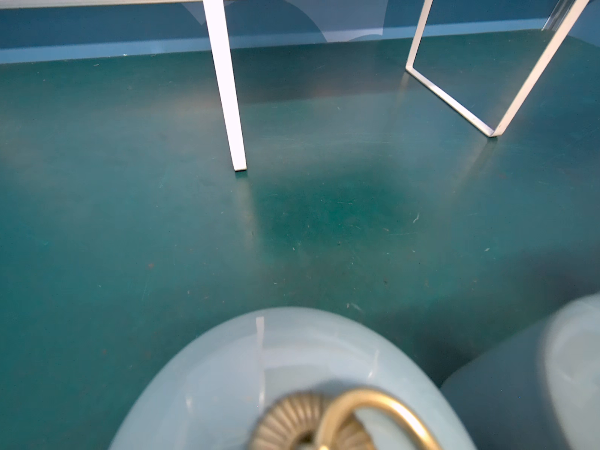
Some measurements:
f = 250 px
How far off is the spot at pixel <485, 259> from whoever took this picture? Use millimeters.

About 182 mm.

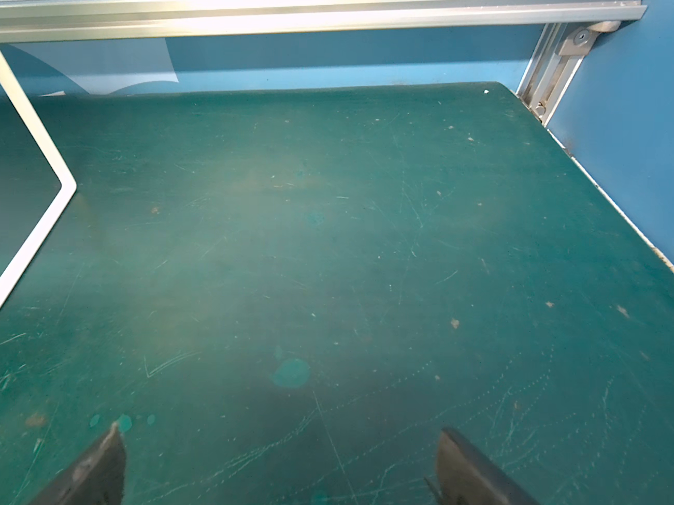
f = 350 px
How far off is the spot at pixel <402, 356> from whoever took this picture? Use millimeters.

About 204 mm.

